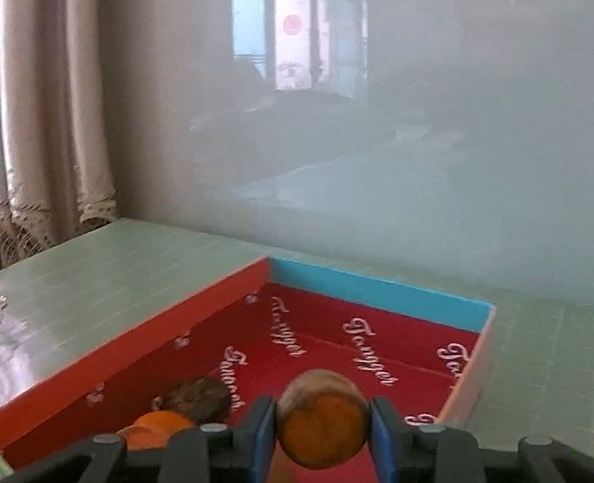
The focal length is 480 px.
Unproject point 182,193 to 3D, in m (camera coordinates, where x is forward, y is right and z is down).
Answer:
(0.663, -0.158, -0.068)

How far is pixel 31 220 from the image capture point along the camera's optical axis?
652mm

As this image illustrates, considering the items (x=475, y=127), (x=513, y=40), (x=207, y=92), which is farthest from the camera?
(x=207, y=92)

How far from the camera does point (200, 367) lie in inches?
11.86

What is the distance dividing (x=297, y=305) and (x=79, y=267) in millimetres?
282

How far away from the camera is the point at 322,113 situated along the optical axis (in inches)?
20.17

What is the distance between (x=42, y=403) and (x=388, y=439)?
0.183 metres

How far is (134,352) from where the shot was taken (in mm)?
255

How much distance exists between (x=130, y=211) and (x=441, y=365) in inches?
22.93

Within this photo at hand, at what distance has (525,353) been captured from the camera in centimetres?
32.1

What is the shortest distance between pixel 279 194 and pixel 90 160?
30.3cm

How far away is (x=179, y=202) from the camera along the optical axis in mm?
672

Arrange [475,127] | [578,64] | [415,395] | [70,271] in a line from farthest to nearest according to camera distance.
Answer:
[70,271] → [475,127] → [578,64] → [415,395]

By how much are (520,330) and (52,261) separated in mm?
495

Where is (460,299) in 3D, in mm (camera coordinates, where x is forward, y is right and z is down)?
(279, 97, 33)

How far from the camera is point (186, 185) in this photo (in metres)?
0.655

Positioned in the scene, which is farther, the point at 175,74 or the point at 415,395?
the point at 175,74

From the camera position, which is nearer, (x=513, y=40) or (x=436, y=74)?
(x=513, y=40)

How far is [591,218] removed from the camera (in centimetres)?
38.0

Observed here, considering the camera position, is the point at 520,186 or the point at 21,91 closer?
the point at 520,186

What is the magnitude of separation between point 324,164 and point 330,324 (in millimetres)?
235

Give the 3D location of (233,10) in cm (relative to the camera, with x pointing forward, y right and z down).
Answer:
(54.2, -7.8, -27.8)

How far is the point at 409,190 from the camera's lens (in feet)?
1.573
